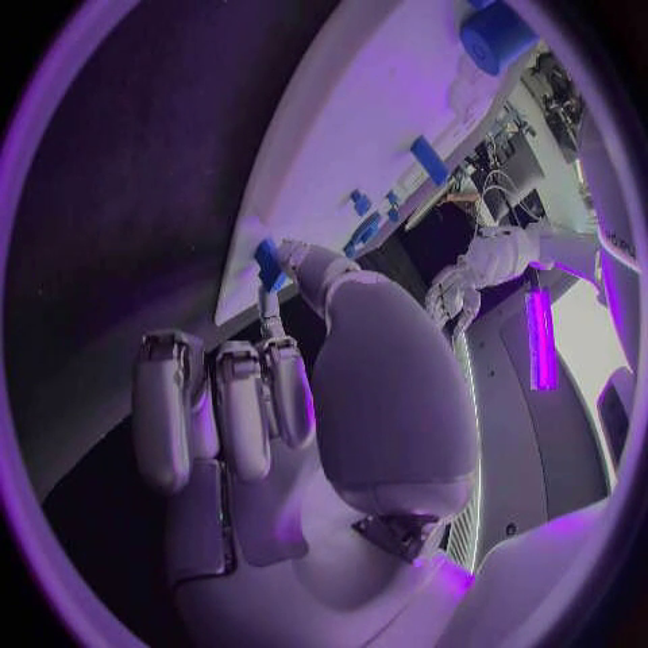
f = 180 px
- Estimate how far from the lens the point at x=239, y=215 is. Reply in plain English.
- Relative to the camera, the point at x=239, y=215 sits at a depth of 8.6 centimetres.
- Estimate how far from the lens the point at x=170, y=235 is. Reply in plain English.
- Relative to the camera, the point at x=170, y=235 sits at a depth of 6.3 centimetres.
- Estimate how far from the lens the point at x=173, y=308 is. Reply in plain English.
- Relative to the camera, the point at x=173, y=308 sits at a depth of 10.1 centimetres.
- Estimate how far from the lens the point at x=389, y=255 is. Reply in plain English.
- Relative to the camera, the point at x=389, y=255 sits at a depth of 202.5 centimetres.
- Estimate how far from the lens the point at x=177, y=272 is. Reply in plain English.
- Relative to the camera, the point at x=177, y=272 sits at a depth of 8.3 centimetres.
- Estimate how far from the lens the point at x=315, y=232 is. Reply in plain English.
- Relative to the camera, the point at x=315, y=232 sits at a depth of 15.9 centimetres.
